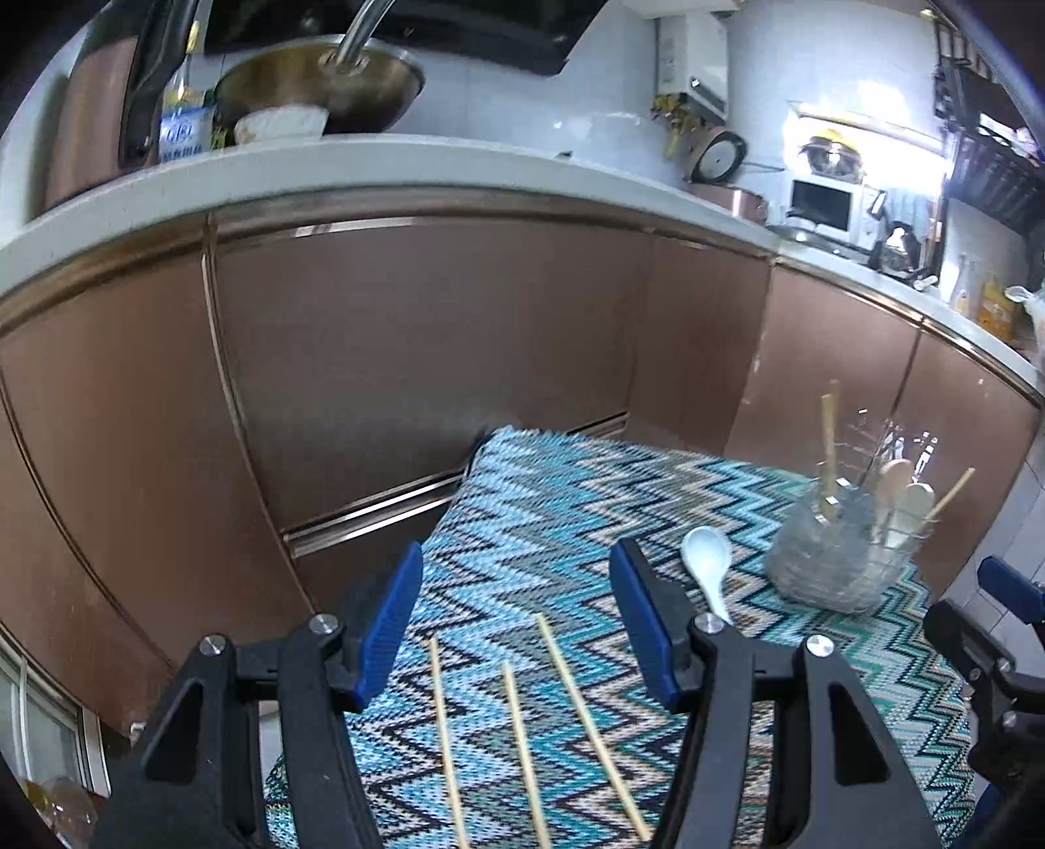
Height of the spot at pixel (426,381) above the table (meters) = 0.092
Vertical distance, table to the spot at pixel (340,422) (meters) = 0.073
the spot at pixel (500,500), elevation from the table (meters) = 0.000
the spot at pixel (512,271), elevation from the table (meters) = 0.203
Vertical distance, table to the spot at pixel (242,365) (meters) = 0.160
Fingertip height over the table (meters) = 0.171
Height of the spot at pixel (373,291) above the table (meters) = 0.199
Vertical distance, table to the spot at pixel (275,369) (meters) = 0.147
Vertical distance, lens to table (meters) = 0.271
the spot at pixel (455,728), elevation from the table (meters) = 0.000
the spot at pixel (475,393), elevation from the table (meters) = 0.061
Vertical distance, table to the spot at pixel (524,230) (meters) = 0.250
